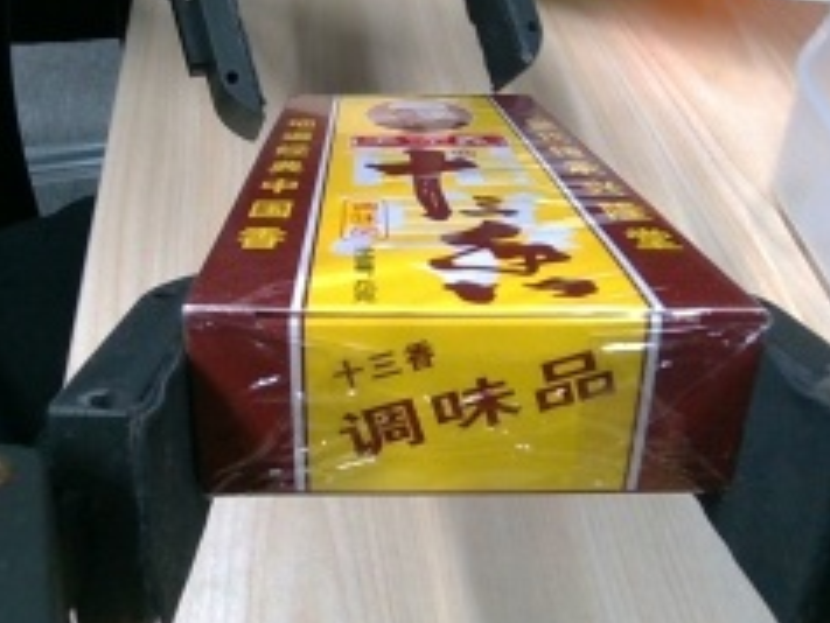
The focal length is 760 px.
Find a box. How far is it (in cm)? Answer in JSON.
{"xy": [471, 330], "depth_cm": 7.5}
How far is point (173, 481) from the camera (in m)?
0.074
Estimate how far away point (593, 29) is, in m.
0.323
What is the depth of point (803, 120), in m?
0.213
